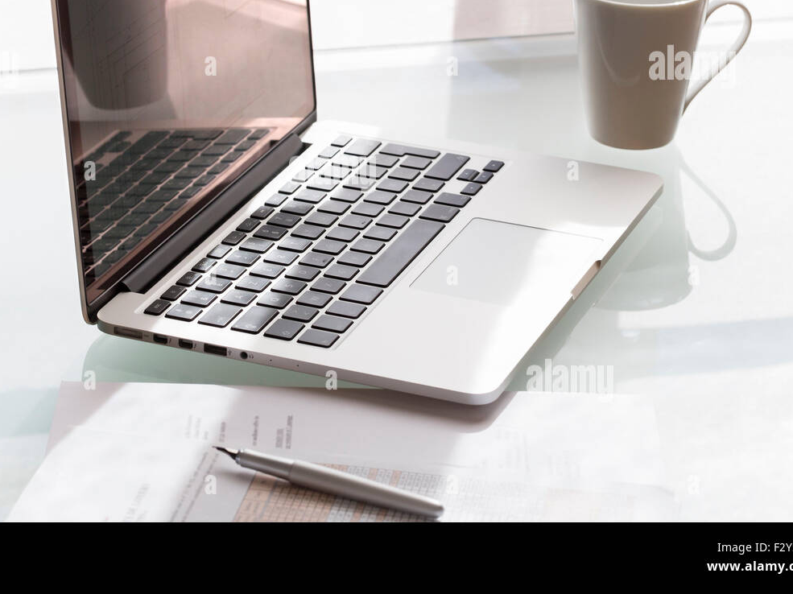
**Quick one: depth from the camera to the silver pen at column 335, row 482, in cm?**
93.8 cm

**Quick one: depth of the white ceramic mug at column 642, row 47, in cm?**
123.8 cm

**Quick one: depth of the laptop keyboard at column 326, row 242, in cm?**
111.1 cm

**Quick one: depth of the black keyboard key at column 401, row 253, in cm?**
109.3 cm

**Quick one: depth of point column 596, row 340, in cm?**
107.4 cm

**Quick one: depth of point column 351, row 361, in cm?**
99.4 cm

